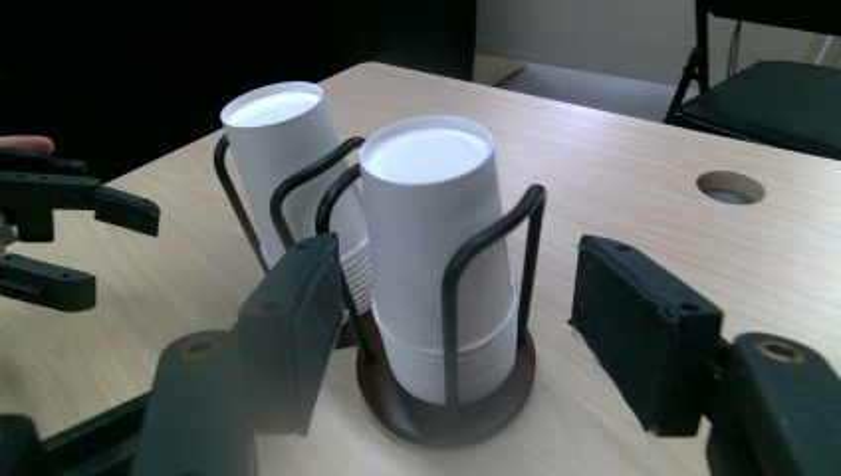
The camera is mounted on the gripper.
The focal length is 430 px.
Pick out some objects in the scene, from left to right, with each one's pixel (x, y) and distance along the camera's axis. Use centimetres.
1. white paper cup stack: [276, 131]; 20.8 cm
2. white paper cup stack: [431, 185]; 15.4 cm
3. black folding chair: [792, 106]; 90.2 cm

